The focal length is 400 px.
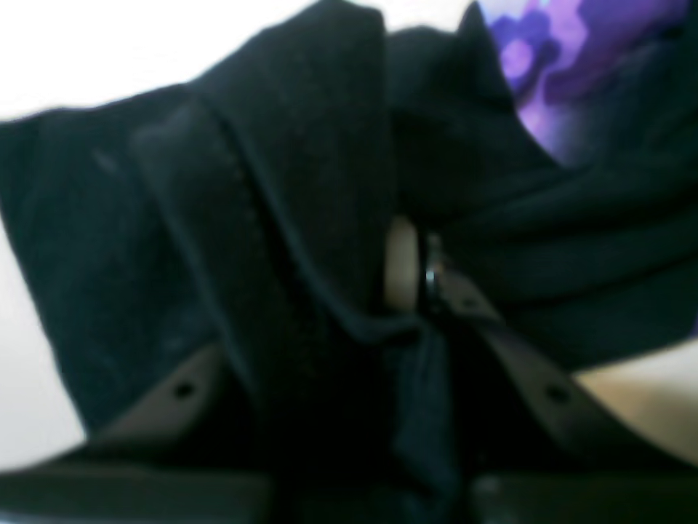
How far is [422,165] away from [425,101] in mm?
20

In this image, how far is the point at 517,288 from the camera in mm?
130

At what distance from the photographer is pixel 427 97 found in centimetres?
12.5

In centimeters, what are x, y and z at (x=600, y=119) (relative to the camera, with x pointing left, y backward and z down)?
(-7.8, -11.8, -4.4)

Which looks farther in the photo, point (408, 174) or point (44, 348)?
point (44, 348)

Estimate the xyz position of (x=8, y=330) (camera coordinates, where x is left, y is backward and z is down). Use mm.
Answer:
(152, -184, 31)

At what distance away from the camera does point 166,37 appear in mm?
151

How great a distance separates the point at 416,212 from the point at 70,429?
0.184 m

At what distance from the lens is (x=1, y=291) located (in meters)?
0.182

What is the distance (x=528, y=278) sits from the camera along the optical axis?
5.08 inches

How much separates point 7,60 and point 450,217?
0.181m

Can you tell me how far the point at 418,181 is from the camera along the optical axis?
0.421 ft

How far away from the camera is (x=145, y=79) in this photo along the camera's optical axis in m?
0.156

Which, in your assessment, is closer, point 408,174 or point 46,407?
point 408,174

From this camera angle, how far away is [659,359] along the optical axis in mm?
125

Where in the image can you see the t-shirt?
(277, 219)

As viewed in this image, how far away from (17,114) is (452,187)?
174 mm

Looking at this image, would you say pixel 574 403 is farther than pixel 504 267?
No
